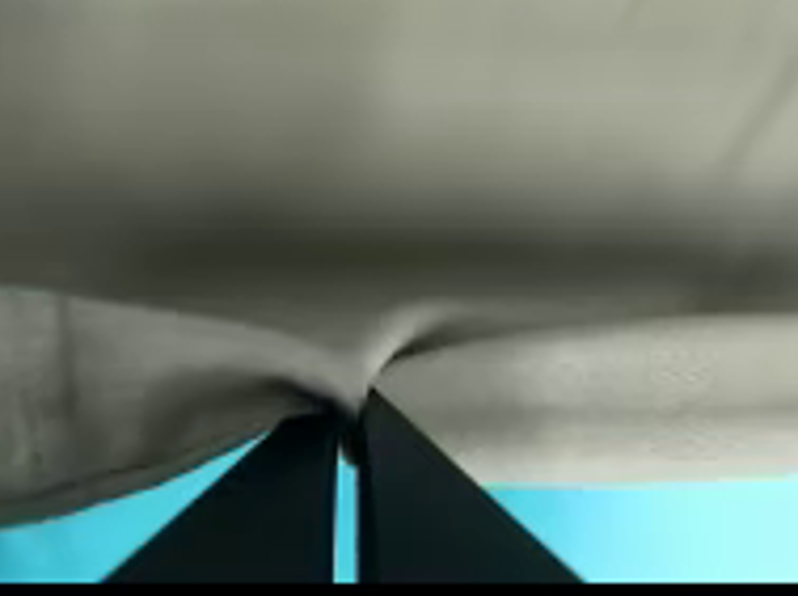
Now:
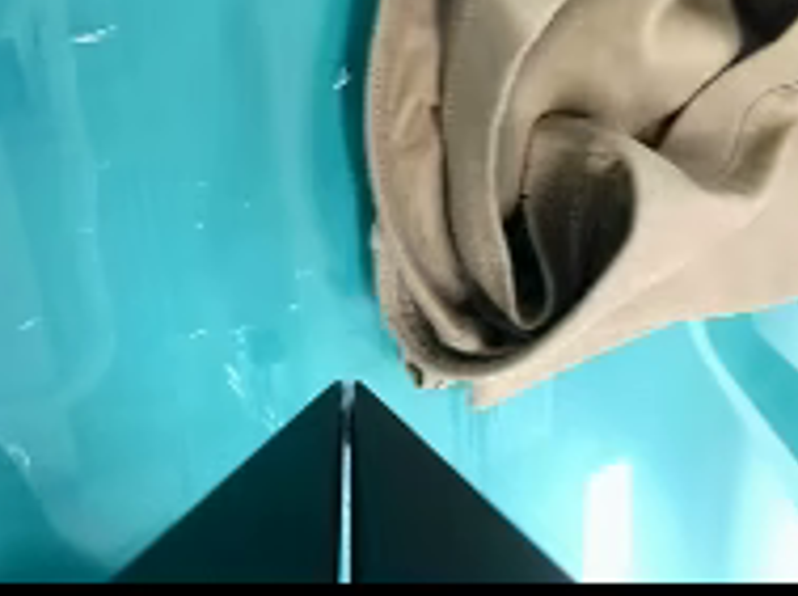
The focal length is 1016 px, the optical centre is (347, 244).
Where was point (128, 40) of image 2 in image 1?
out of view
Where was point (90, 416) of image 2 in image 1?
out of view
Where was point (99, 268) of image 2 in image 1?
out of view
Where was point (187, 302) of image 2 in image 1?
out of view
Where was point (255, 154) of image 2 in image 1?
out of view
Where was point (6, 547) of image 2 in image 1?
out of view
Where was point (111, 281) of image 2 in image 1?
out of view
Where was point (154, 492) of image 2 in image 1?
out of view
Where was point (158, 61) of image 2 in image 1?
out of view
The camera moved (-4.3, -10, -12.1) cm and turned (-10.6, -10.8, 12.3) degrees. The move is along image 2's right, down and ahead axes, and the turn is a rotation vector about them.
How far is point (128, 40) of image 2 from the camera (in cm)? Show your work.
In image 1: out of view, so can't triangulate
Estimated depth ~ 27.1 cm
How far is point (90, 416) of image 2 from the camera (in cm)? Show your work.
In image 1: out of view, so can't triangulate
Estimated depth ~ 30.4 cm
